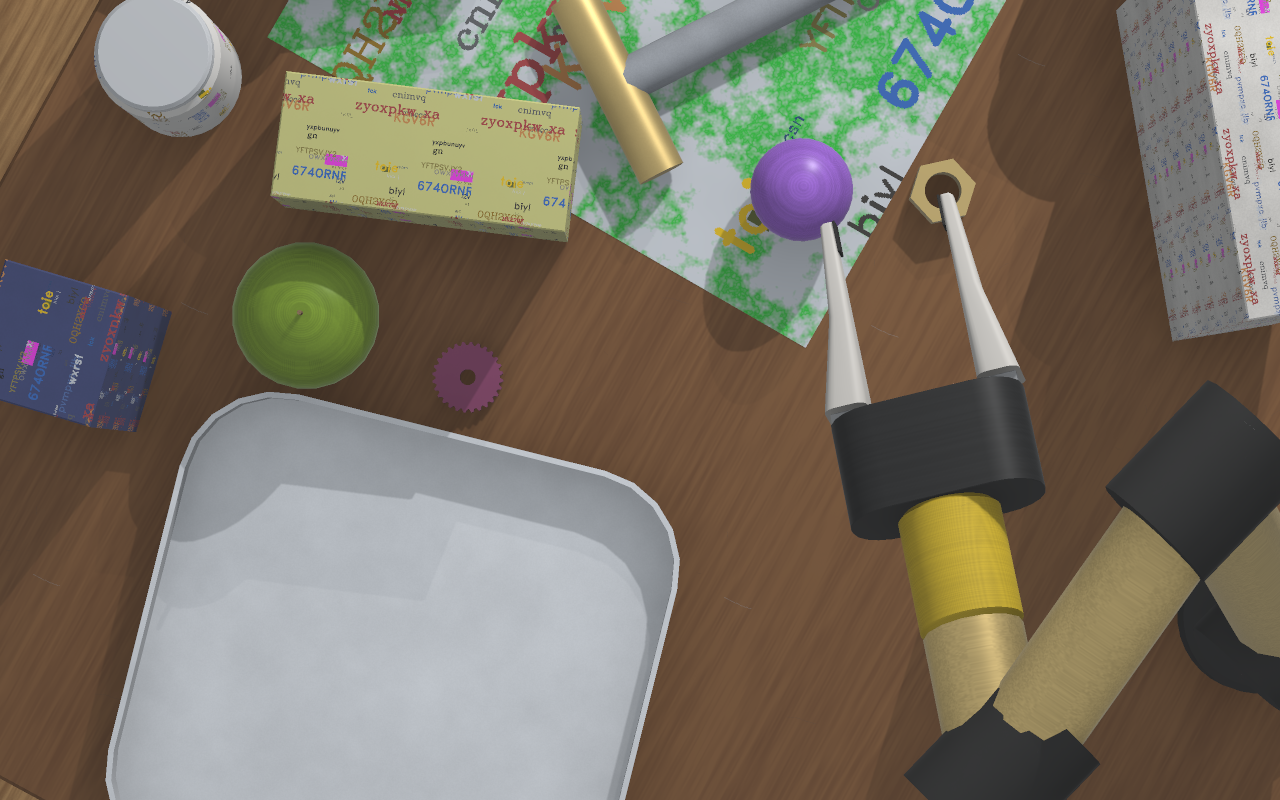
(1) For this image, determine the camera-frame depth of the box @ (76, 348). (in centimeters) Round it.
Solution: 220
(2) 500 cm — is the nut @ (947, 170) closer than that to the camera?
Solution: Yes.
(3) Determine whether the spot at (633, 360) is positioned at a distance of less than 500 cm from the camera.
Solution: Yes.
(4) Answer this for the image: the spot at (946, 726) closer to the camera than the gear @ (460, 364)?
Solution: Yes.
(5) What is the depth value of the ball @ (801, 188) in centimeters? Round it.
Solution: 235
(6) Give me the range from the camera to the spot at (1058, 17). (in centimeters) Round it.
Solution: 241
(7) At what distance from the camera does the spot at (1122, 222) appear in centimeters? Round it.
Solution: 241
